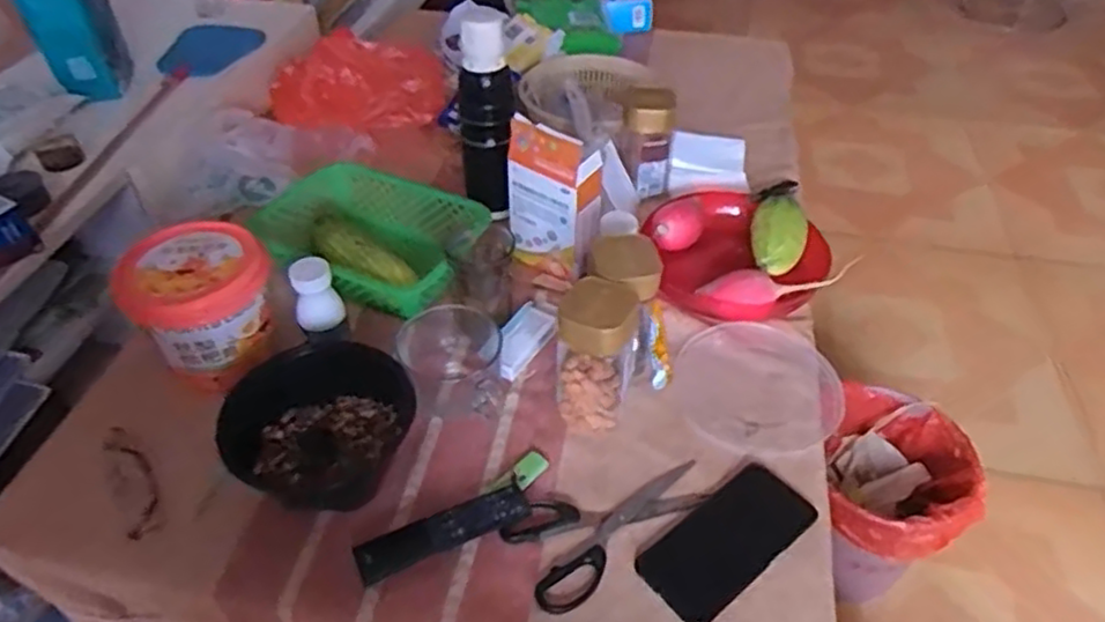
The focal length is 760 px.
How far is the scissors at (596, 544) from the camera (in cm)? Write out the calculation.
Edges: (534, 588), (710, 492)
Real span parallel to the image plane ~ 17.9 cm
Apparent span = sqrt((710 - 534)**2 + (588 - 492)**2) = 200 px
Distance from the camera = focal length * real span / apparent span = 760 * 17.9 / 200 = 68.0 cm
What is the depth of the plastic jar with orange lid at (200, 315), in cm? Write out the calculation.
Edges: (203, 221), (203, 388)
Real span parallel to the image plane ~ 16.9 cm
Apparent span = 388 - 221 = 167 px
Distance from the camera = focal length * real span / apparent span = 760 * 16.9 / 167 = 76.9 cm
